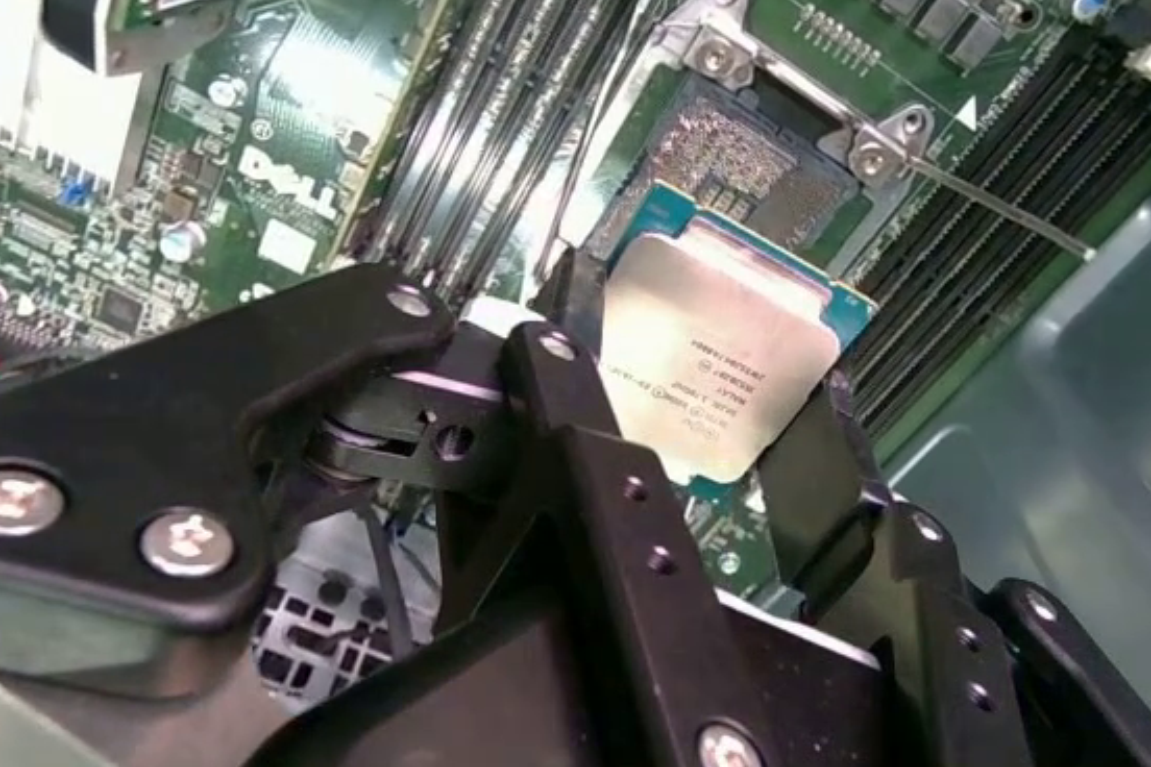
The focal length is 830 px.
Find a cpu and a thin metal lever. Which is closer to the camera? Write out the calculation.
Cpu: at (724, 357), depth: about 14.7 cm
Thin metal lever: at (1001, 209), depth: about 21.2 cm
Depths: 14.7 < 21.2
Answer: cpu
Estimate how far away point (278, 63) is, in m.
0.199
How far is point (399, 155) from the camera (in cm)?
20.8
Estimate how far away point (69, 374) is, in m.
0.069
